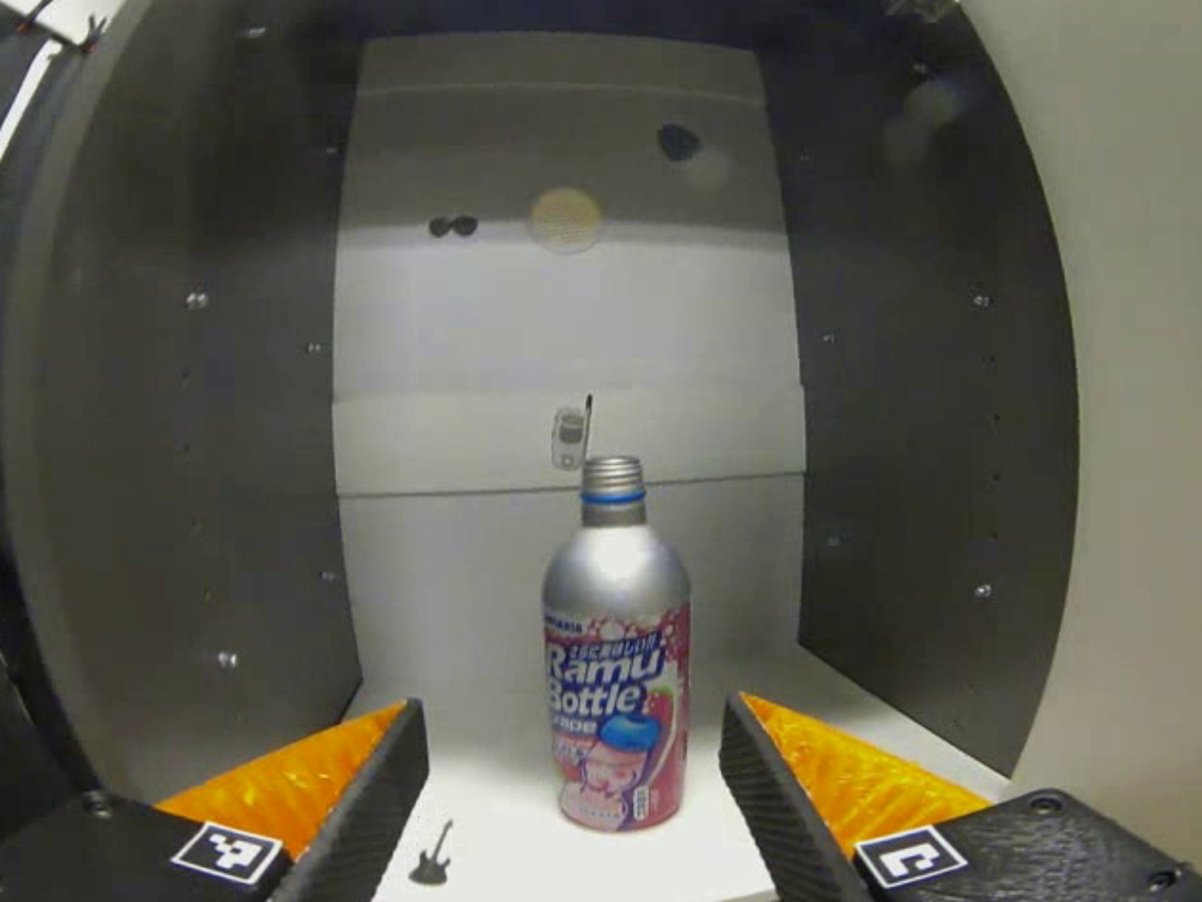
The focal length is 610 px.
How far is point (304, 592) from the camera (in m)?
0.307
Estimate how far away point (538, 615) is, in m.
0.415
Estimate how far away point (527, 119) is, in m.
0.419
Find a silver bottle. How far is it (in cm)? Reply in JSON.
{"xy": [615, 664], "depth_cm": 22.4}
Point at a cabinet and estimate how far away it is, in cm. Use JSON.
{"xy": [180, 378], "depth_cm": 18.5}
